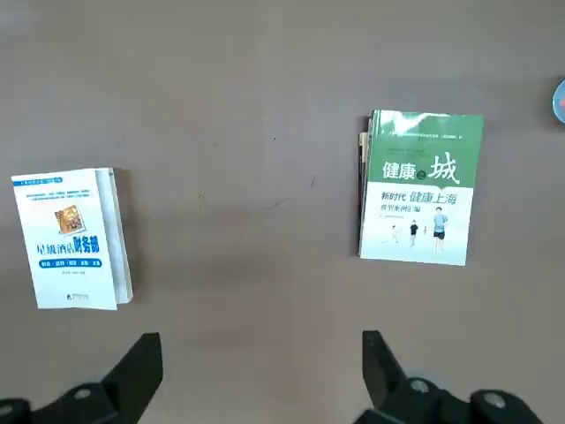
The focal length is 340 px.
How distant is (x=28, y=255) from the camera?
590 millimetres

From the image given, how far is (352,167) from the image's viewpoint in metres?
0.584

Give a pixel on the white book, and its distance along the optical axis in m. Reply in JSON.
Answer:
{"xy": [71, 238], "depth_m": 0.574}

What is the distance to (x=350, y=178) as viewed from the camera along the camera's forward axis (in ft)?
1.924

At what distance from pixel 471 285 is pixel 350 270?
0.218 m

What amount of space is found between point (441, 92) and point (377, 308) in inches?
15.29

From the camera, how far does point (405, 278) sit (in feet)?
1.993

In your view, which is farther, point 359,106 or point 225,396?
point 225,396

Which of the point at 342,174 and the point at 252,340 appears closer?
the point at 342,174

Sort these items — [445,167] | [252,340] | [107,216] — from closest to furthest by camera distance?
[445,167], [107,216], [252,340]

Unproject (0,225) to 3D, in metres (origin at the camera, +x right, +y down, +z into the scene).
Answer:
(-0.509, 0.022, 0.610)

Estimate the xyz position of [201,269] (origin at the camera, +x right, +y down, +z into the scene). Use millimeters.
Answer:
(-147, 101, 614)

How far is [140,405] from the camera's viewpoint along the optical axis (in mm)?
117

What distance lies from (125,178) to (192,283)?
0.220 metres

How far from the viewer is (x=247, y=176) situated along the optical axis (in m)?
0.590

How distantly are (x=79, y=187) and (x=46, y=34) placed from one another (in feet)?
0.861

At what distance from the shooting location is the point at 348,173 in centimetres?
58.5

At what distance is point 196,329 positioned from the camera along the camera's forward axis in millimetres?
629
